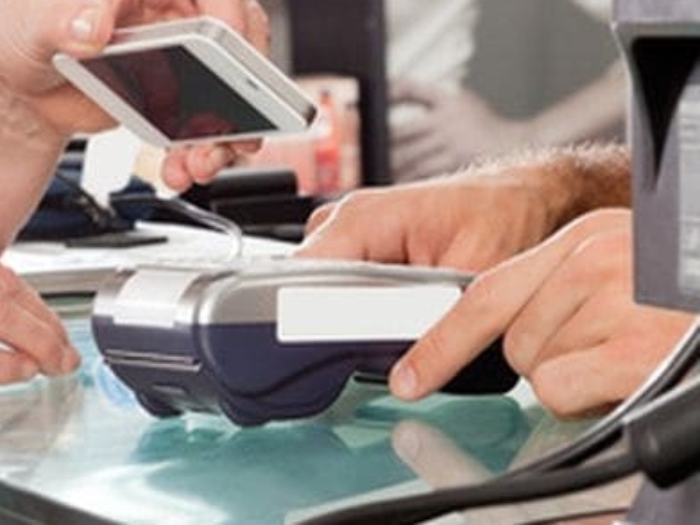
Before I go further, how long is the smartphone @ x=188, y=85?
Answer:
0.11 m.
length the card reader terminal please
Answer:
0.16 m.
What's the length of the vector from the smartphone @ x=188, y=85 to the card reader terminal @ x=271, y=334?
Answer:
0.15 m.
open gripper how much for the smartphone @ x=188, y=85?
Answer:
0.05 m.
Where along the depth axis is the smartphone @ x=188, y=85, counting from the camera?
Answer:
1.28 m.
